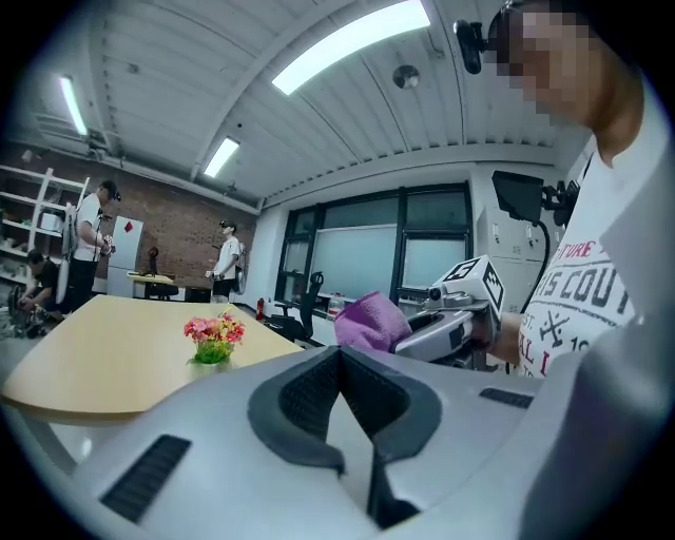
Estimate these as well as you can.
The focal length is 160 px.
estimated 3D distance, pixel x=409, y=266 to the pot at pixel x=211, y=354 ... 2.3 metres
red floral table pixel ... Not in frame
